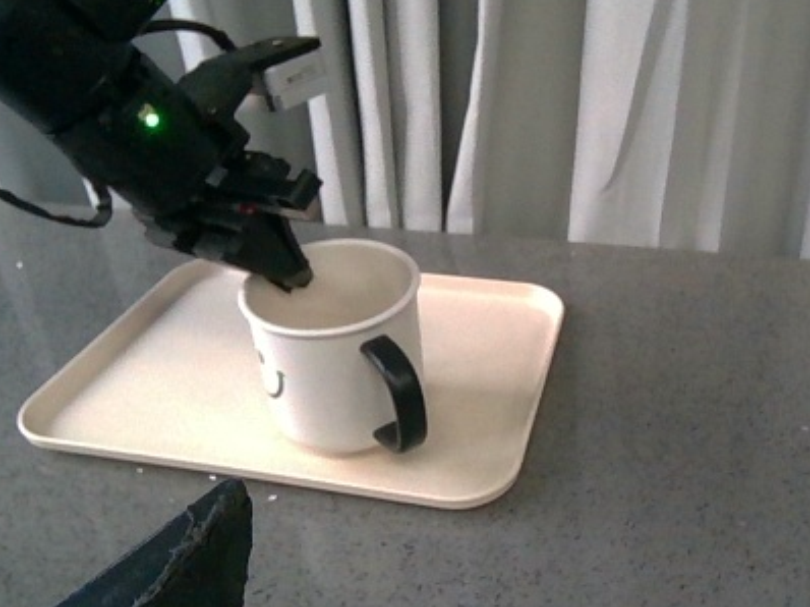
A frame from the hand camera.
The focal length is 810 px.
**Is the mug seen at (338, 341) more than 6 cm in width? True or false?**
True.

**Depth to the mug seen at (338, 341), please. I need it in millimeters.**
391 mm.

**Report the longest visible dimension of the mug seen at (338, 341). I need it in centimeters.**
12.1 cm.

